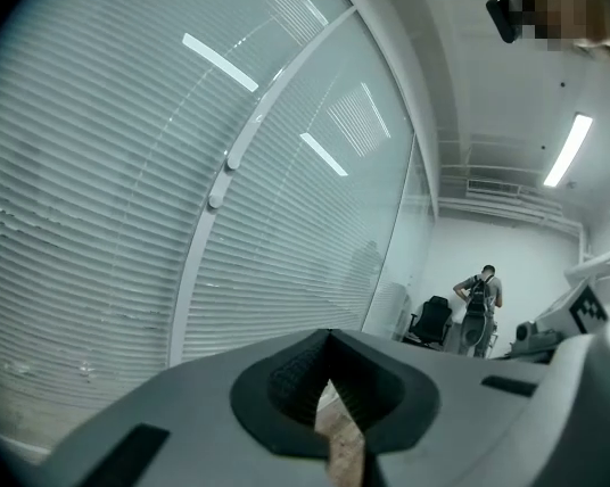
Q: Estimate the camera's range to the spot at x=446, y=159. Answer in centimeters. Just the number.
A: 226.9
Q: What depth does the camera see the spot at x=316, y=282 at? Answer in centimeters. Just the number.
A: 70.6
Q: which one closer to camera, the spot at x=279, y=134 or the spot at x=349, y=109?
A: spot at x=279, y=134
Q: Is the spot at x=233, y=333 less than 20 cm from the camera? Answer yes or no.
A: No.
